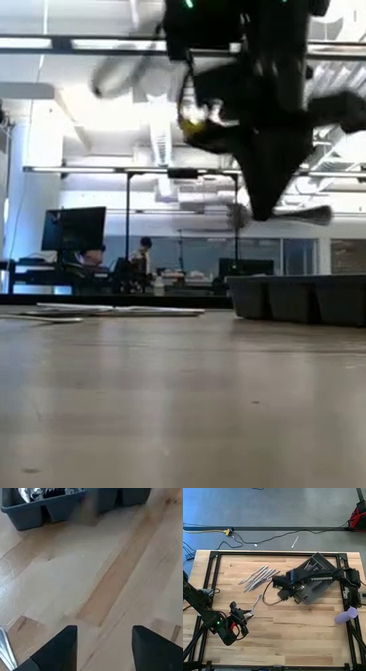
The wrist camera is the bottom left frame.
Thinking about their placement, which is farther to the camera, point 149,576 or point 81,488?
point 81,488

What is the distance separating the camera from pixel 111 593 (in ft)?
0.959

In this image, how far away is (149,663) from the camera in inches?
3.32

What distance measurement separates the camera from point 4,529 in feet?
1.353

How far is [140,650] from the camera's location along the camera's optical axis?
92mm

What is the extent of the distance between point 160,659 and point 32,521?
13.95 inches

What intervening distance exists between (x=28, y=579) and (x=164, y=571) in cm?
16.5

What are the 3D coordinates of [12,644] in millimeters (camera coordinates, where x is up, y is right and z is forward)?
(-65, -79, 254)

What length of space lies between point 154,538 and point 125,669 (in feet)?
0.645

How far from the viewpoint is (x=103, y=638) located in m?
0.250

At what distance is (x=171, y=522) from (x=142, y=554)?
84mm

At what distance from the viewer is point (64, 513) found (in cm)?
39.8

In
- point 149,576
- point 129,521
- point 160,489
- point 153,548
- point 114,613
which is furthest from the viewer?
point 160,489

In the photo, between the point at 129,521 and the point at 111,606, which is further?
the point at 129,521

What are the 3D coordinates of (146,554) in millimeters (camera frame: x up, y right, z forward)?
(32, 70, 335)

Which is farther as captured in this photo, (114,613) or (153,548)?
(153,548)

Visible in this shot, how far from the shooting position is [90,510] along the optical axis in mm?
406

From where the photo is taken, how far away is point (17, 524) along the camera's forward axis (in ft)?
1.284

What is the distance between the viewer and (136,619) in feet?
0.863

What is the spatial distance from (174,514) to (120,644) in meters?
0.238

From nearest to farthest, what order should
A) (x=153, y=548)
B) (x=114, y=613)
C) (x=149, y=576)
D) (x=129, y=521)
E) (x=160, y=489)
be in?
1. (x=114, y=613)
2. (x=149, y=576)
3. (x=153, y=548)
4. (x=129, y=521)
5. (x=160, y=489)

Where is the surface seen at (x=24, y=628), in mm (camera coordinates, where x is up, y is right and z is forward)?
(-51, -70, 267)

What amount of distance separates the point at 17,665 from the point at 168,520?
0.288 meters
